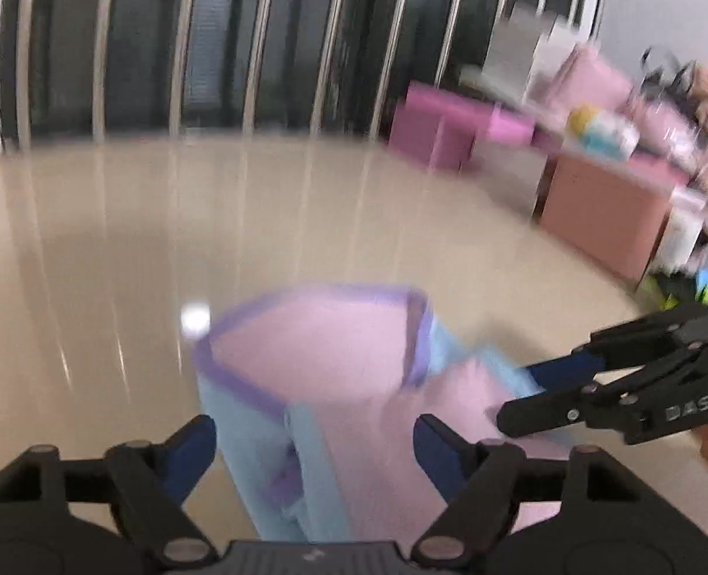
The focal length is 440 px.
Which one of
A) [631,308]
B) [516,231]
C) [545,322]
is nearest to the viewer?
[545,322]

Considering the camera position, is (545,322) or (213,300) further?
(545,322)

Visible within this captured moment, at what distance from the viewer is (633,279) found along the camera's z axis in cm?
52.5

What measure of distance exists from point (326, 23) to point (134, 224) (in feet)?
1.769

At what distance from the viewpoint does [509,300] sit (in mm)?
424

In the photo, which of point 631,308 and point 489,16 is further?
point 489,16

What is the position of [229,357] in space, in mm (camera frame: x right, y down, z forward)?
(-82, 46, 278)

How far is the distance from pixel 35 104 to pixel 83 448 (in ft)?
2.223

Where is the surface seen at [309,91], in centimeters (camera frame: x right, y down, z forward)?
(-8.0, -38.4, 79.5)

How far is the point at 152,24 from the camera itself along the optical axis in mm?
586

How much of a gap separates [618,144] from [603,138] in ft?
0.086

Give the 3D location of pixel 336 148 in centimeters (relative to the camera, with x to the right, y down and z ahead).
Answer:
(-3.0, -26.5, 80.6)

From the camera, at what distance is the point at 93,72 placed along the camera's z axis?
1.880 ft

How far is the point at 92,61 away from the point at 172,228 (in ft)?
1.397

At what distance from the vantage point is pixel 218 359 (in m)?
0.274

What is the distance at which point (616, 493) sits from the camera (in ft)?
0.230

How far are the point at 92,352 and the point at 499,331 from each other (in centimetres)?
32.5

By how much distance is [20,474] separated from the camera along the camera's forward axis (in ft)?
0.220

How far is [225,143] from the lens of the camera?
2.388 ft

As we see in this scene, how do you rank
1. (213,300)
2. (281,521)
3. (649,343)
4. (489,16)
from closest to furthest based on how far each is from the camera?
(281,521) → (649,343) → (213,300) → (489,16)

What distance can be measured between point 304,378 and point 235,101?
637 millimetres

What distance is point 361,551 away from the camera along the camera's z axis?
0.184 ft

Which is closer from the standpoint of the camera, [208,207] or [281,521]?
[281,521]
